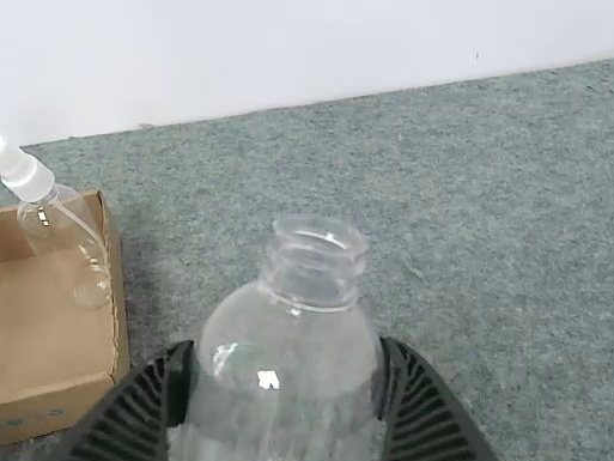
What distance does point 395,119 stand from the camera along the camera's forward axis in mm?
517

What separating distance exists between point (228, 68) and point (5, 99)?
0.651 feet

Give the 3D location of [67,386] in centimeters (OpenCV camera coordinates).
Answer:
(-13.7, 8.9, 30.4)

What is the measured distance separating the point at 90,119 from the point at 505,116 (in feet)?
1.28

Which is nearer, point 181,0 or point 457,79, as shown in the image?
point 181,0

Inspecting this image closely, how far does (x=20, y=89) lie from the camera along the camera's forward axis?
1.563 ft

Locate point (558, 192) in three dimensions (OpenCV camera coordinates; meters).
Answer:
(0.206, -0.031, 0.449)

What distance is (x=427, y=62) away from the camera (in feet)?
1.84

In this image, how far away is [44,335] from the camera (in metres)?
0.37

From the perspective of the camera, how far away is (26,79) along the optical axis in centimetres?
47.2

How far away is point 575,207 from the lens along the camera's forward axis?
0.44m

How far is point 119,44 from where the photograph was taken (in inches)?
18.50

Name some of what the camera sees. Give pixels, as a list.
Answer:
- open bottle (316, 255)

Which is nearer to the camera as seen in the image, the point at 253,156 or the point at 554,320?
the point at 554,320

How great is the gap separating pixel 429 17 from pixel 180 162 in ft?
0.90

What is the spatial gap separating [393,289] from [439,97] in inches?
9.18

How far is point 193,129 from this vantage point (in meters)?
0.51
